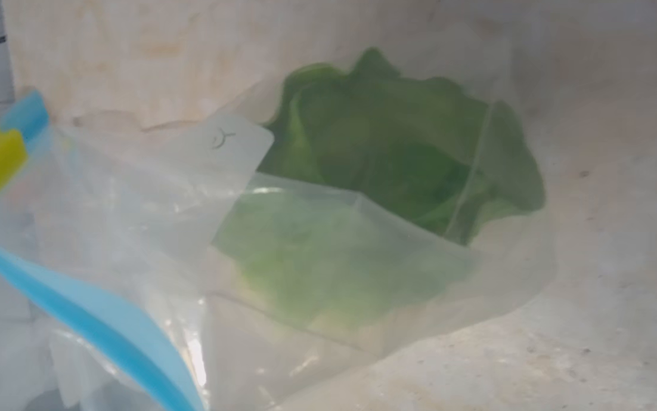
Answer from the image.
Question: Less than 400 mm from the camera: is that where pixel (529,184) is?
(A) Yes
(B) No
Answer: (A)

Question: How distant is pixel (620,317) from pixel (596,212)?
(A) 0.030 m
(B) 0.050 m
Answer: (B)

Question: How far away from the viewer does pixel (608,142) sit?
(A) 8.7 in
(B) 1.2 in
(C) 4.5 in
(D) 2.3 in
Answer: (A)

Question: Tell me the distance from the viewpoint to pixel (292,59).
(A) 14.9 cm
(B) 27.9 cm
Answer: (B)

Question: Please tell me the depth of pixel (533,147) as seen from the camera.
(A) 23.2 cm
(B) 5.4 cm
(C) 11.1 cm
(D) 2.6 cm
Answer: (A)

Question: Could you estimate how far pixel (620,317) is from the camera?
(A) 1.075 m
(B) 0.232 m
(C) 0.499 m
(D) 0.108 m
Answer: (B)

